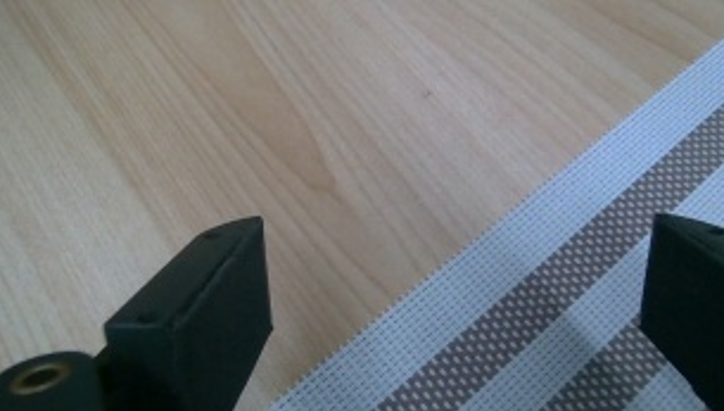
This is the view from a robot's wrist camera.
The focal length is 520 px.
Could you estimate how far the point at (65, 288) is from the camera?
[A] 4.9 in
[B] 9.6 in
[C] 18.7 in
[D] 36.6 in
[A]
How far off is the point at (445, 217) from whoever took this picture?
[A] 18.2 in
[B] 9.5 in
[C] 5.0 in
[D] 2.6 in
[C]
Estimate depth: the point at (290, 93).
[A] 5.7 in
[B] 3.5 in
[A]
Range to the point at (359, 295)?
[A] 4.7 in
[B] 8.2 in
[A]
